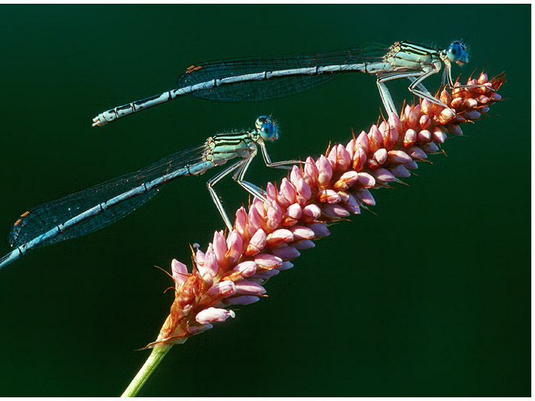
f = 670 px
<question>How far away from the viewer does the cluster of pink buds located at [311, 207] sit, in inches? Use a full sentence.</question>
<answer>The distance between the lens and the cluster of pink buds located at [311, 207] is 2.6 in.</answer>
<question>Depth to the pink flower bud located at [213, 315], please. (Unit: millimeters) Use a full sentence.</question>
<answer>The camera sees the pink flower bud located at [213, 315] at a depth of 61 mm.</answer>
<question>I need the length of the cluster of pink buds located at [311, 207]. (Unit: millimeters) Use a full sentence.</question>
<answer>Tip to tip, the cluster of pink buds located at [311, 207] measures about 44 mm.</answer>
